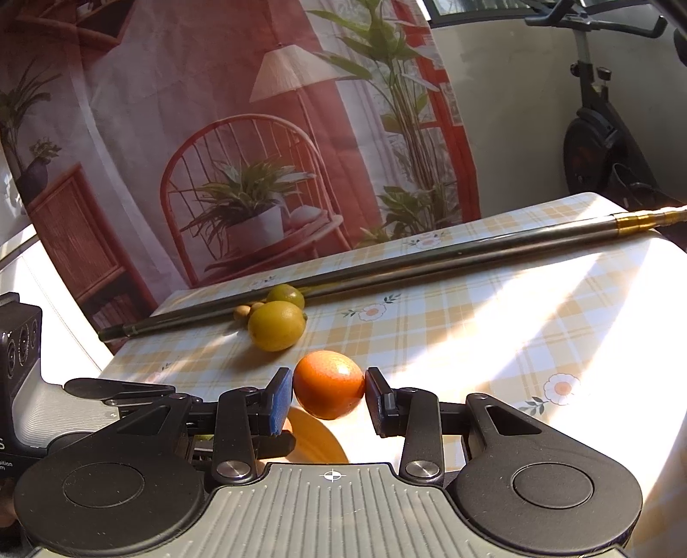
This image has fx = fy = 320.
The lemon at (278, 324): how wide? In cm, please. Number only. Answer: 6.2
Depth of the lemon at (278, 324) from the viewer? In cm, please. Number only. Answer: 32.9
